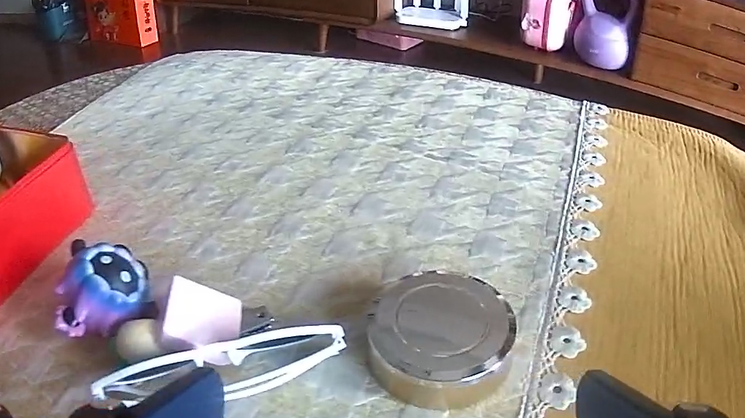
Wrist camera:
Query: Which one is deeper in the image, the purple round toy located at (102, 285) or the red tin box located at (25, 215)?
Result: The red tin box
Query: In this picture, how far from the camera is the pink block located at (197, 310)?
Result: 26.9 centimeters
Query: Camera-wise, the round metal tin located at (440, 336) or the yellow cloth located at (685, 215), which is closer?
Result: The round metal tin
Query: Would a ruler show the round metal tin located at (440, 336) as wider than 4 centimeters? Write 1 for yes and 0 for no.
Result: 1
